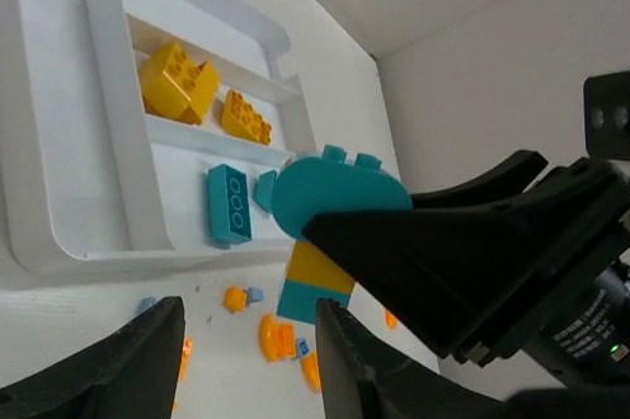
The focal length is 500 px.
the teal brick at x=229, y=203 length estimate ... 7.0 cm
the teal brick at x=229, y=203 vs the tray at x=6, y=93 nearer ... the tray
